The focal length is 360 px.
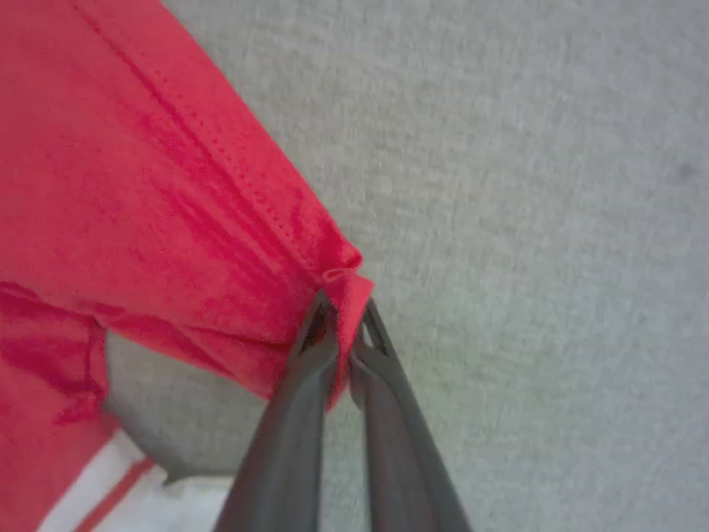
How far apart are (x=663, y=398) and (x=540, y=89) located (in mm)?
114

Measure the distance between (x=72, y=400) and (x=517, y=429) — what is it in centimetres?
13.0

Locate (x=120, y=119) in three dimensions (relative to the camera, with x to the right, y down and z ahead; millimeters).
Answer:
(-57, -36, 84)

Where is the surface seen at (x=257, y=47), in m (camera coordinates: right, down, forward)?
(-0.025, -0.056, 0.091)

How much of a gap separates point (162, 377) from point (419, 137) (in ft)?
0.313

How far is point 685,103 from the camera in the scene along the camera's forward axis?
4.74 inches

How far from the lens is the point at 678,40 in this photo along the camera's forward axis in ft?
0.388

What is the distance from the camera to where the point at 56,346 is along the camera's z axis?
0.288 feet

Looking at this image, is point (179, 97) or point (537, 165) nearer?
point (179, 97)

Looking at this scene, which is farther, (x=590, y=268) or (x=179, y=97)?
(x=590, y=268)

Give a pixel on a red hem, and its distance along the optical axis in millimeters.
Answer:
(347, 284), 93 millimeters

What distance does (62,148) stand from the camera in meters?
0.081

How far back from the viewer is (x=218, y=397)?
9.7 cm

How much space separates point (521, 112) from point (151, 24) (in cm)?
10.1

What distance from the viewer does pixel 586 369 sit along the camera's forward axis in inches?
4.81

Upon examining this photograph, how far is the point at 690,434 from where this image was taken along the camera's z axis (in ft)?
0.452

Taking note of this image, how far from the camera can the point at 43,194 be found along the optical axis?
0.081 m

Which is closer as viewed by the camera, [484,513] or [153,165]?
[153,165]
